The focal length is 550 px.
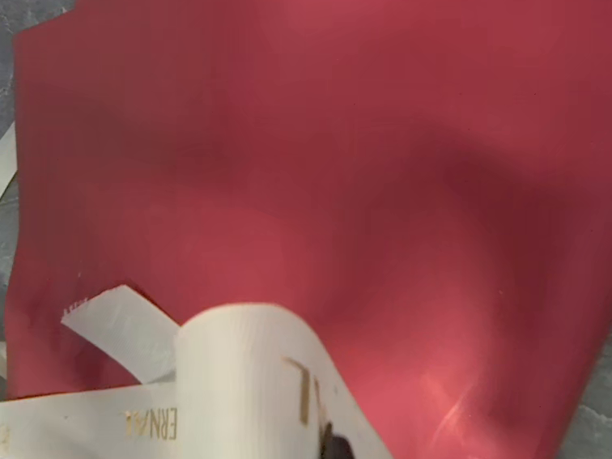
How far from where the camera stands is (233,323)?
84 millimetres

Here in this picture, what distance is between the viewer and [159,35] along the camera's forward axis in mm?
198

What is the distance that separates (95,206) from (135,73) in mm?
56

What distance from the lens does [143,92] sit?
206 millimetres

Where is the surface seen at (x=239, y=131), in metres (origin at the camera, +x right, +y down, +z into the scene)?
(-0.023, -0.033, 0.188)

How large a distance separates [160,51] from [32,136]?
8.5 centimetres

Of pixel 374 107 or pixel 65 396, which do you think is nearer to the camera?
pixel 374 107

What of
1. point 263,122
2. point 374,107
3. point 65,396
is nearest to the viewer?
point 374,107

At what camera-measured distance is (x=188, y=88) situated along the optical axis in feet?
0.64

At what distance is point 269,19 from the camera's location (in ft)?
0.57

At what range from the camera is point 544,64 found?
0.14m

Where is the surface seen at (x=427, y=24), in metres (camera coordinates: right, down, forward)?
(0.035, -0.056, 0.150)

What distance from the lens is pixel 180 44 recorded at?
193 millimetres

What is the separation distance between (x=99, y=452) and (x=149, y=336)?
1.78 inches

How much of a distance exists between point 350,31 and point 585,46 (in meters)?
0.07

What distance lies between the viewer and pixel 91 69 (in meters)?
0.22

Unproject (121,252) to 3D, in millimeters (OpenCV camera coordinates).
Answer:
(-74, 7, 223)

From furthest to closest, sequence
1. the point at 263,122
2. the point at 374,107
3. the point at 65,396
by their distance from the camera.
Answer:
1. the point at 65,396
2. the point at 263,122
3. the point at 374,107

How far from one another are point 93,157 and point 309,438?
173 millimetres

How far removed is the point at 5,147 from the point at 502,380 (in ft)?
0.97

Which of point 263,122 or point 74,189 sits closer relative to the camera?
point 263,122

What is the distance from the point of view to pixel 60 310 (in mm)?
241
